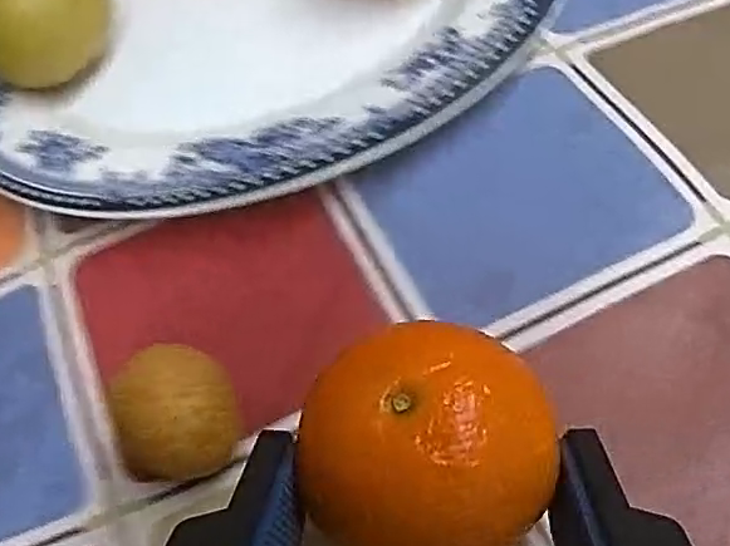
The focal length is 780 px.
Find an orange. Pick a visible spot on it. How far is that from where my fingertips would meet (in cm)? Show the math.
Where the fingertips would meet: pixel (433, 457), depth ≈ 12.9 cm
Orange: pixel (429, 447), depth ≈ 9.9 cm
Forward = object depth - fingertip depth = 9.9 - 12.9 = -3.0 cm
Right of the fingertips ≈ -0.1 cm
Down from the fingertips ≈ -1.0 cm
Distance = sqrt(forward^2 + right^2 + down^2) = sqrt((-3.0)^2 + (-0.1)^2 + (-1.0)^2) = 3.2 cm
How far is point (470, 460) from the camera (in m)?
0.099
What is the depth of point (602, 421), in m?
0.151
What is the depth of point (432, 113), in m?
0.183
